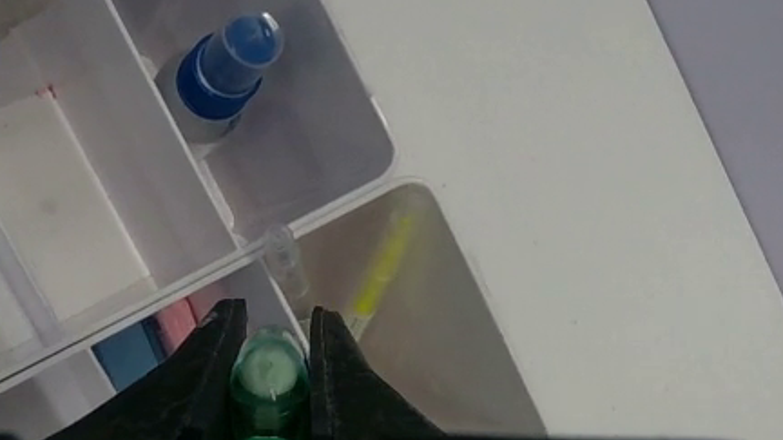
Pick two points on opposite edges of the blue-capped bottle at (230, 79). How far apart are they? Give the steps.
Physical span ~ 2.1 cm
Edges: (201, 40), (247, 102)
Apparent span = sqrt((247 - 201)**2 + (102 - 40)**2) = 77 px
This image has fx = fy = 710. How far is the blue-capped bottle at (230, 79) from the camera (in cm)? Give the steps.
Depth = focal length * physical span / apparent span = 710 * 2.1 / 77 = 19.4 cm
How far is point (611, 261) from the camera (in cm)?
41.1
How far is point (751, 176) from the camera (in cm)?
45.3
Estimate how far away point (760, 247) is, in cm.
47.0
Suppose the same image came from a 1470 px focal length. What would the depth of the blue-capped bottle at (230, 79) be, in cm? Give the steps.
Depth = focal length * physical span / apparent span = 1470 * 2.1 / 77 = 40.1 cm
